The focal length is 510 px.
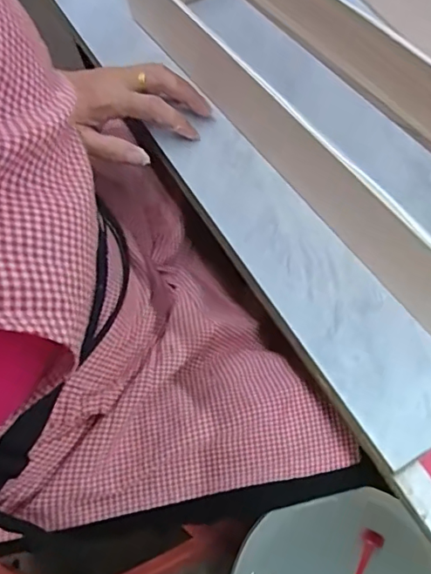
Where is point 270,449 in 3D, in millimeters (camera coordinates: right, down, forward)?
(49, 137, 419)

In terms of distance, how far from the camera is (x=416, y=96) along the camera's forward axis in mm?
441

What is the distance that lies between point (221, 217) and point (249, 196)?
0.04 metres

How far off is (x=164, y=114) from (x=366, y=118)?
0.646 feet

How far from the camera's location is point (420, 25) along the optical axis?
65.5 cm

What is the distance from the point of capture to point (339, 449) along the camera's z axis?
415 mm

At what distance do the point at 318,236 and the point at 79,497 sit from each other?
0.27 meters

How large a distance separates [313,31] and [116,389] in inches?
16.51

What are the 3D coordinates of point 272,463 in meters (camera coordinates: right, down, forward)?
(0.050, 0.149, 0.417)

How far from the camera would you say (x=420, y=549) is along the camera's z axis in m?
0.57

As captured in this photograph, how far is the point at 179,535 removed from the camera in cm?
86.5

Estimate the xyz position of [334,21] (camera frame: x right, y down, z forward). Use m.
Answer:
(0.121, -0.257, 0.507)

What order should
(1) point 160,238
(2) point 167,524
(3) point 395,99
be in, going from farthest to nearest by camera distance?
(2) point 167,524
(1) point 160,238
(3) point 395,99

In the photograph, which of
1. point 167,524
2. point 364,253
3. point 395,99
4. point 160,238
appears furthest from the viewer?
point 167,524

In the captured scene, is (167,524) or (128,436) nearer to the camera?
(128,436)

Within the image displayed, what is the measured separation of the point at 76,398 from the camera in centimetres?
40.2

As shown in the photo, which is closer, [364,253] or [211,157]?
[364,253]

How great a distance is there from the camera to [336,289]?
383 mm

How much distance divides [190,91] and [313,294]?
0.24 m

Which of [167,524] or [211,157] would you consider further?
[167,524]

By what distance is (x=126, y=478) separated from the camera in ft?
1.34

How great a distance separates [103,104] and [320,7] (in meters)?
0.23

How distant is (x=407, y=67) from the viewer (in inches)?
17.20
